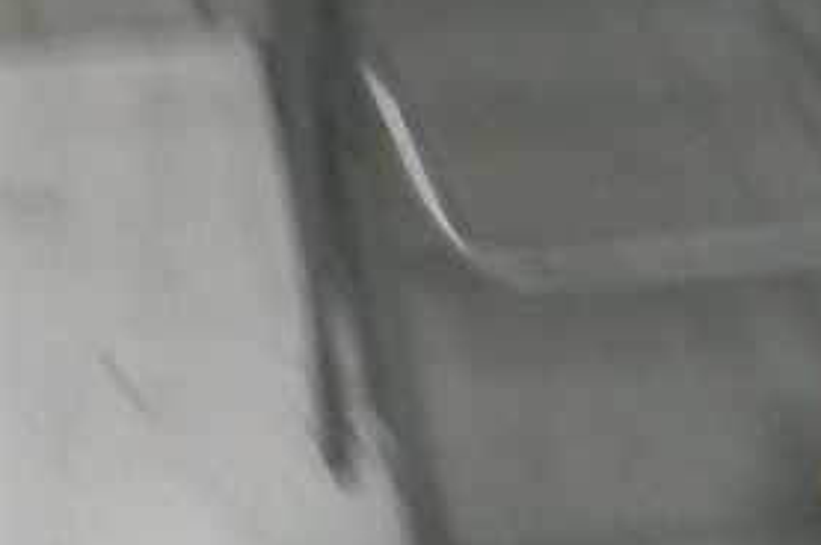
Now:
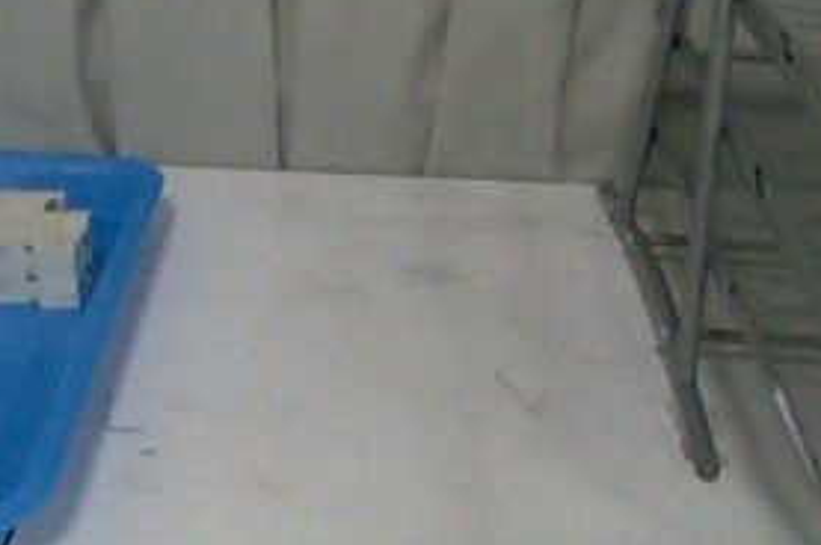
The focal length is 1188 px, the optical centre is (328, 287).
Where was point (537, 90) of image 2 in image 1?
out of view
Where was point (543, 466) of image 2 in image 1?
[150, 491]
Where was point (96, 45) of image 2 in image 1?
out of view
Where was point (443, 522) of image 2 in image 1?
out of view
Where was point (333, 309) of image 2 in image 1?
out of view
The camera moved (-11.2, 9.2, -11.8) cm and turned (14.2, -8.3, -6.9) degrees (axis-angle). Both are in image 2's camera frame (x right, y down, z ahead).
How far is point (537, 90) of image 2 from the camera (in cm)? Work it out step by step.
Same point in image 1: out of view, so can't triangulate
Depth by eye ≈ 69.9 cm
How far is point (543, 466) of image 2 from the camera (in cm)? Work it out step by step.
Same point in image 1: (150, 491)
Lens distortion: small
With the camera's turn undone = (150, 491) rotated by (-14.2, 8.3, 6.9) degrees = (274, 795)
Parallax in y = 795 - 466 = 329 px
Pixels from centre = 795 - 287 = 508 px
Depth = (focal length · move down - pixels from centre · move ahead) / parallax = (1188 · 9.2 - 508 · (-11.8)) / 329 = (10929.6 - (-5994.4)) / 329 = 16924 / 329 = 51.4 cm
